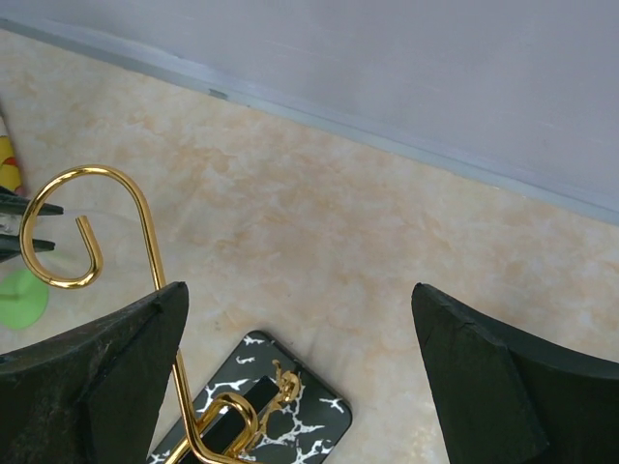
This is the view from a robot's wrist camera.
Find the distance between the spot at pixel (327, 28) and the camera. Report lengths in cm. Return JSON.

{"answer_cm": 33.8}

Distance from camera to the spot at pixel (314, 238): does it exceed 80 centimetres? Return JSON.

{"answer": false}

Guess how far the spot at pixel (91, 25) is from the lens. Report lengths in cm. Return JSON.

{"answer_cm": 52.2}

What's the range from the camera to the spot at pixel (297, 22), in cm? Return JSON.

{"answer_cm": 34.8}

